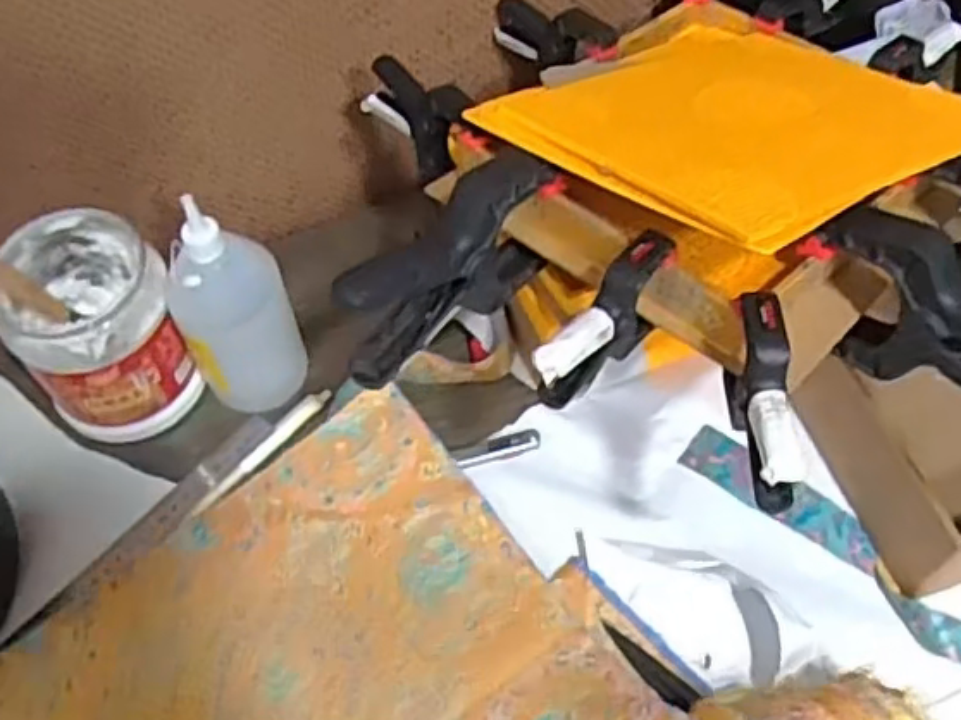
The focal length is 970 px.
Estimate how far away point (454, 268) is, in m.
0.535
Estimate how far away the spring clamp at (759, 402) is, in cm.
48.2
